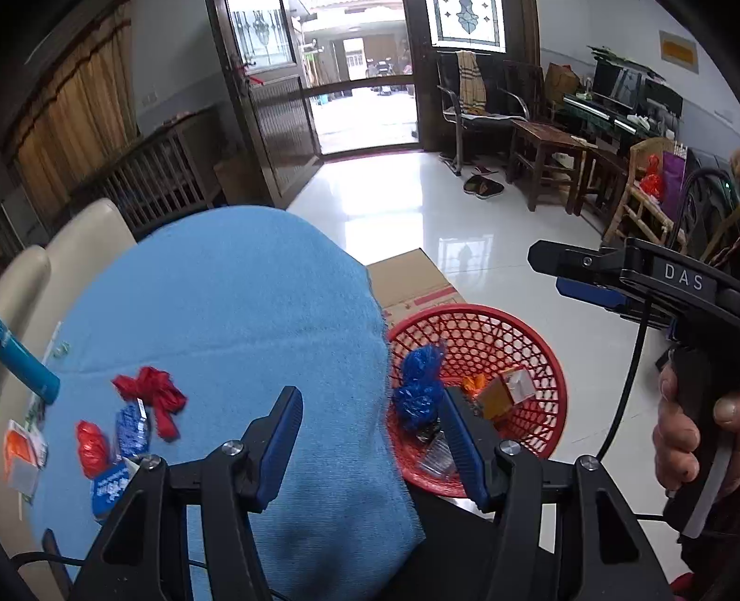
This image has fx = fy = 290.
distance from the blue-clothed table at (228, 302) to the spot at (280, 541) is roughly 11.9 in
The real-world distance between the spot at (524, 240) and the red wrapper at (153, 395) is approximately 60.8 in.
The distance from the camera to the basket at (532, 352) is 12.6 in.
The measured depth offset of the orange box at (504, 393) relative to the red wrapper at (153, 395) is 2.9 in.
